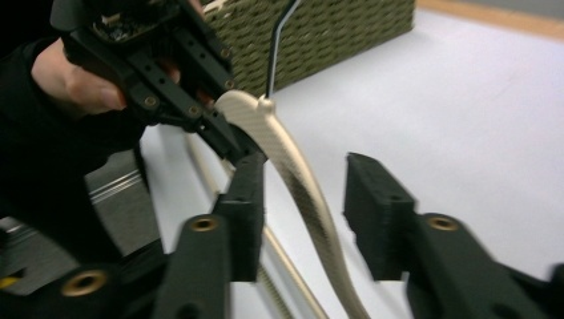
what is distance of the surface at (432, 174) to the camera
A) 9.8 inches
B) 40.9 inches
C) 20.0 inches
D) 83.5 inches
A
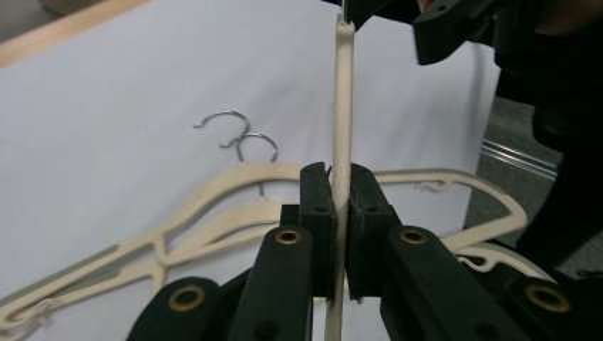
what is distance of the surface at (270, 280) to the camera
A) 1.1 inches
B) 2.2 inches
B
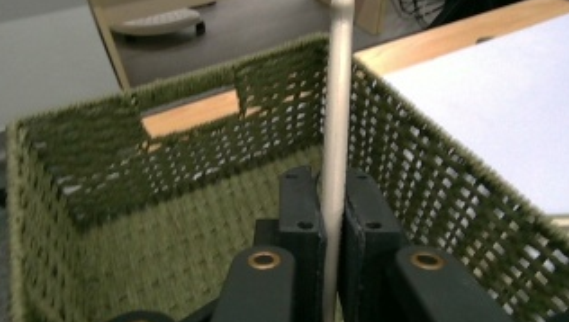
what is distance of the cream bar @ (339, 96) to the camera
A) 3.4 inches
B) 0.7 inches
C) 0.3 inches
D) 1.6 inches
A
